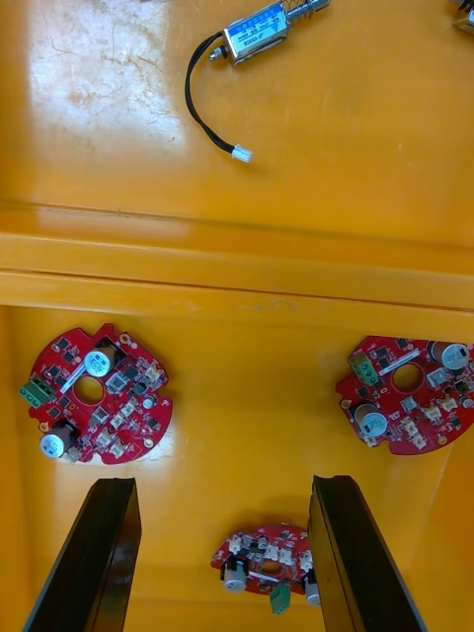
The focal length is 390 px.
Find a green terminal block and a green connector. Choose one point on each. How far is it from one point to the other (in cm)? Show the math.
Green terminal block: pixel (35, 391), depth ≈ 23.2 cm
Green connector: pixel (278, 599), depth ≈ 29.8 cm
Gap across the image ≈ 23.6 cm
Depth gap = 29.8 − 23.2 = 6.6 cm
Distance = √(gap across the image² + depth gap²) = √(23.6² + 6.6²) = 24.5 cm
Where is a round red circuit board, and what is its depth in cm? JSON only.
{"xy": [272, 556], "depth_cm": 28.0}
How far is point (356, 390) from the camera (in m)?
0.248
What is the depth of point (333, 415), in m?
0.260
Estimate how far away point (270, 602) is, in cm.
31.7
